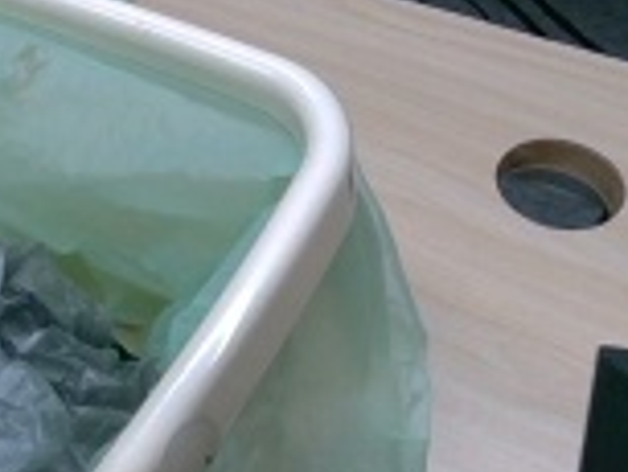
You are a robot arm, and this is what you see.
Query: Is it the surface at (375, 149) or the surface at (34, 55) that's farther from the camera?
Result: surface at (375, 149)
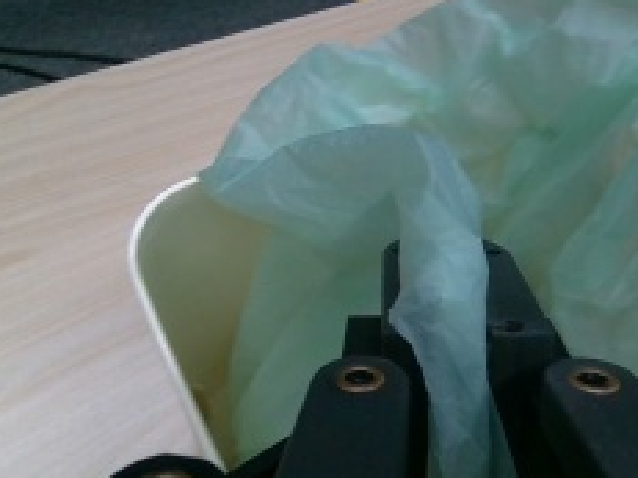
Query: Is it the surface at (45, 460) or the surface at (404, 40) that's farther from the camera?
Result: surface at (45, 460)
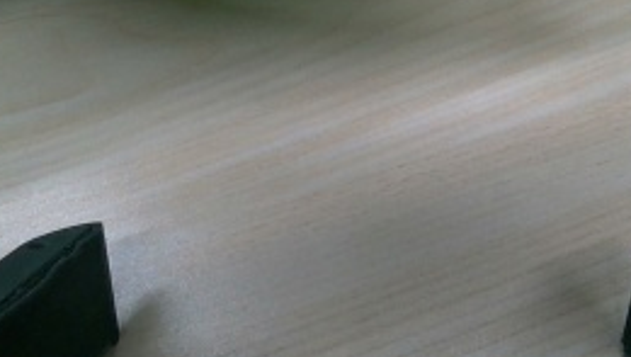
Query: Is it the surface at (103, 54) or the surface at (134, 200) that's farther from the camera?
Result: surface at (103, 54)
